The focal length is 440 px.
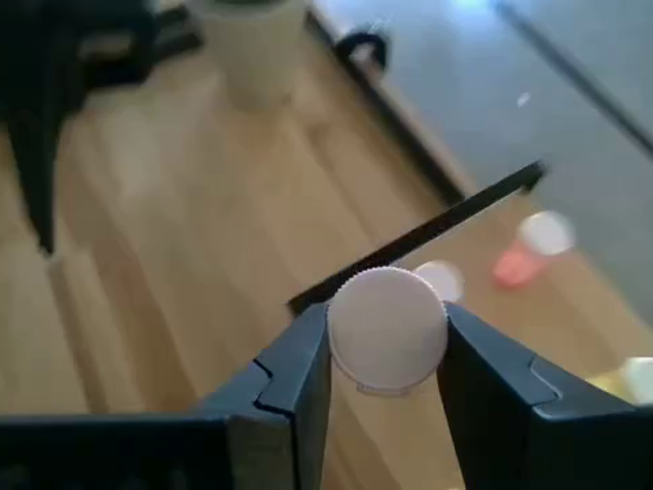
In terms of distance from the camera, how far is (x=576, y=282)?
30.2cm

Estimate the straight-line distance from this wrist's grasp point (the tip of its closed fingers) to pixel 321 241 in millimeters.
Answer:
368

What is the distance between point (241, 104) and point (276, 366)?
1.742ft

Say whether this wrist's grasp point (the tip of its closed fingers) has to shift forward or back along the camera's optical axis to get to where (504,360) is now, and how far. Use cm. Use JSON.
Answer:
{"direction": "back", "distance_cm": 3.6}

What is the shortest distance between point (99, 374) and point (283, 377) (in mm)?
411

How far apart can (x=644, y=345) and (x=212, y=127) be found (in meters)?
0.482

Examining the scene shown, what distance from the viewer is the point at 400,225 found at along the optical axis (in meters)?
0.487

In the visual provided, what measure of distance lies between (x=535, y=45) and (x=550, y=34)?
10.5 cm

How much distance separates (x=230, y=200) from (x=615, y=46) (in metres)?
2.051

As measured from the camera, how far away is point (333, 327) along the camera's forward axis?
0.314 ft

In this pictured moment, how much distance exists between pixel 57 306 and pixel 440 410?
1.242ft

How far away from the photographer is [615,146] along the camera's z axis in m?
1.601

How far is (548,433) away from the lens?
0.179ft

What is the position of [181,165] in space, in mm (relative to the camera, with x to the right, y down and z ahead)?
(-167, -92, 516)

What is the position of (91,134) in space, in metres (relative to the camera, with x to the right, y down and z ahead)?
(-0.279, -0.132, 0.533)

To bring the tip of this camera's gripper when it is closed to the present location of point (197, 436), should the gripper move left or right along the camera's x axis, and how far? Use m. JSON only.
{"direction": "left", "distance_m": 0.025}

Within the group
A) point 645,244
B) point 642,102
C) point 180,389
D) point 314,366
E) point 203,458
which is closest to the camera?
point 203,458

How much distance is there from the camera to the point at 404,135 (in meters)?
0.525

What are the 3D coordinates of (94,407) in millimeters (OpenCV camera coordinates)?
(-207, 146, 400)

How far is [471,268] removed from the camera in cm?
30.6

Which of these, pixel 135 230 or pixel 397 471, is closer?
pixel 397 471

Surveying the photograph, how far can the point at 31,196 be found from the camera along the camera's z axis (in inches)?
8.24

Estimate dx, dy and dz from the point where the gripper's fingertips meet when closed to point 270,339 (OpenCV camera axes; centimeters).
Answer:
(-6.9, 7.3, 32.1)

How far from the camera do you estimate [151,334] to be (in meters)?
0.430

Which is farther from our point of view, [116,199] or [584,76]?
[584,76]

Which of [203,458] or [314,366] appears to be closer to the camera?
[203,458]

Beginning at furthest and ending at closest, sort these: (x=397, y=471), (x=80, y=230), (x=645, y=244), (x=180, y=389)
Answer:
1. (x=645, y=244)
2. (x=80, y=230)
3. (x=180, y=389)
4. (x=397, y=471)
